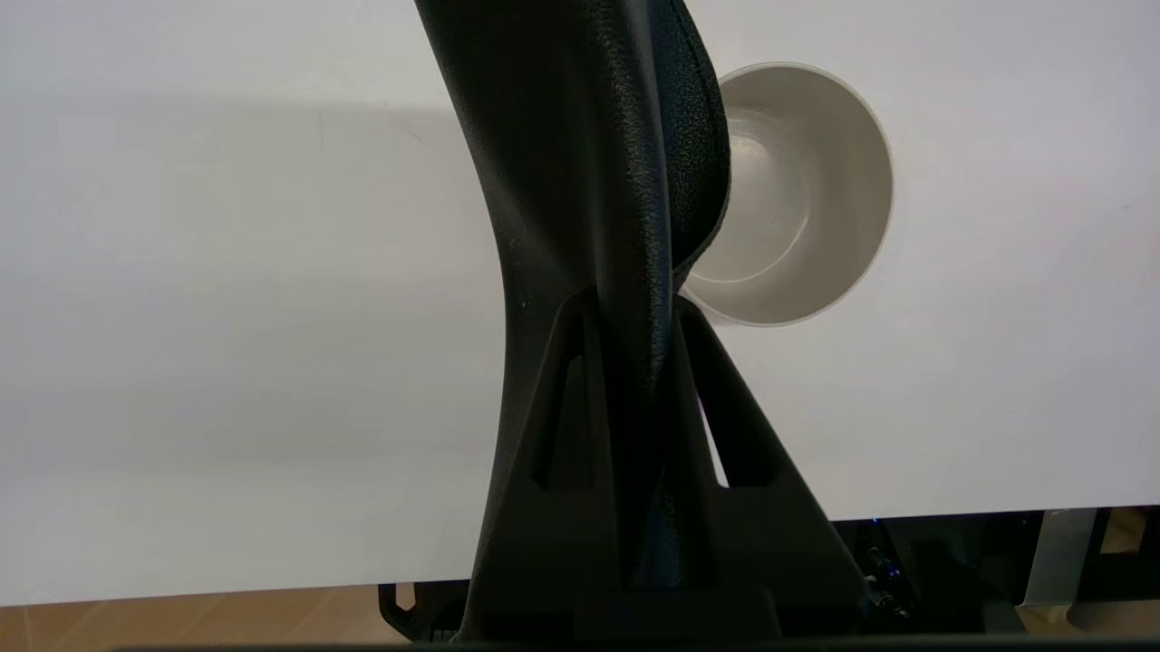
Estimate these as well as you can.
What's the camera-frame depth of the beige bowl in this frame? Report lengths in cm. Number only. 30.9
